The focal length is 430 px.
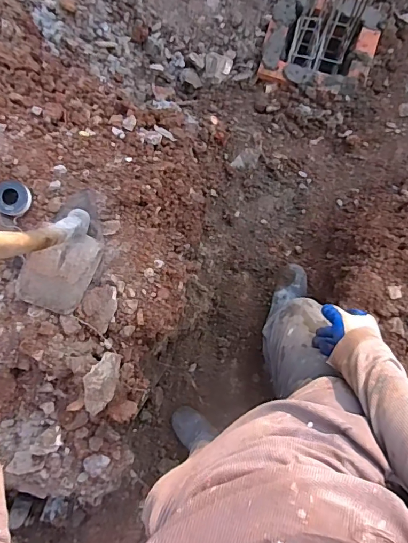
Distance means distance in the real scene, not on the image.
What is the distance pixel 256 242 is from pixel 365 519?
41.23 inches

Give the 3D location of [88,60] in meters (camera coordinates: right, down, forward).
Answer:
(-0.372, -0.682, 1.388)

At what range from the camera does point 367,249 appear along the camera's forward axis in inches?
44.65

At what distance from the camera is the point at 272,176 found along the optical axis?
4.680 feet

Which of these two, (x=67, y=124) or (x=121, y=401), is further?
(x=67, y=124)

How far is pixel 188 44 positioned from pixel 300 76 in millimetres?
428

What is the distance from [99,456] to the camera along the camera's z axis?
1.12m

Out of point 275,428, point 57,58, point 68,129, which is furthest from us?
point 57,58

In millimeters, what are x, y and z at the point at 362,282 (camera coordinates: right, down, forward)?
(396, 29, 1073)

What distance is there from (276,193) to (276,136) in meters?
0.24

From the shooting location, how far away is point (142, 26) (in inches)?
60.12

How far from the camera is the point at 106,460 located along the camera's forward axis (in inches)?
44.16

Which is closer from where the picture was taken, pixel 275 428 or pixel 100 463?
pixel 275 428

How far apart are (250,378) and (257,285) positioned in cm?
28.7

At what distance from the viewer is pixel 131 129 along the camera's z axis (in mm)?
1255

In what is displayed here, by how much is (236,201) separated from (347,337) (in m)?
0.84

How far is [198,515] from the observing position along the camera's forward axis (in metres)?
0.37

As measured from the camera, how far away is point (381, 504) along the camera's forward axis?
1.283 ft

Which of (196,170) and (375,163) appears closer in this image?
(196,170)

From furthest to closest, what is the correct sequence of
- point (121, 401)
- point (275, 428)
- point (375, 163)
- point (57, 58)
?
point (375, 163), point (57, 58), point (121, 401), point (275, 428)

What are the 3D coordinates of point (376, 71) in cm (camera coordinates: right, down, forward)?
(63.7, -74.2, 159.1)

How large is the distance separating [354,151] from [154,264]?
0.91 meters

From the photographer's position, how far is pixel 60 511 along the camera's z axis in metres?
1.24
